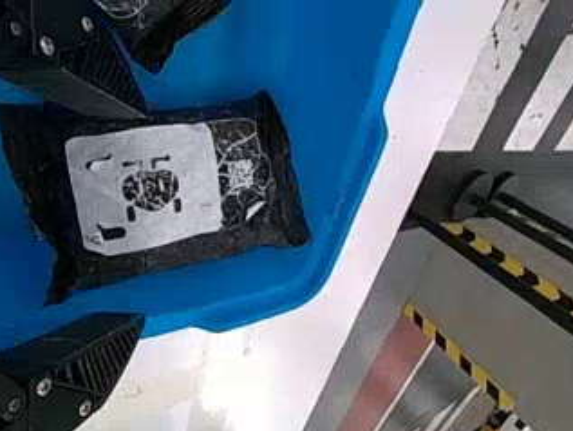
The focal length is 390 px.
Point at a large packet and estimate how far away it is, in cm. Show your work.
Location: (161, 192)
Endpoints: (28, 204), (288, 142)
Apparent size = √((288 - 28)² + (204 - 142)²) = 267 px
Real size ≈ 12.7 cm
Distance = focal length · real size / apparent size = 390 · 12.7 / 267 = 18.6 cm
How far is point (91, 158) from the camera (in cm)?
16.5
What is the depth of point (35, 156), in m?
0.166
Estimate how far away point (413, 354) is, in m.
3.348
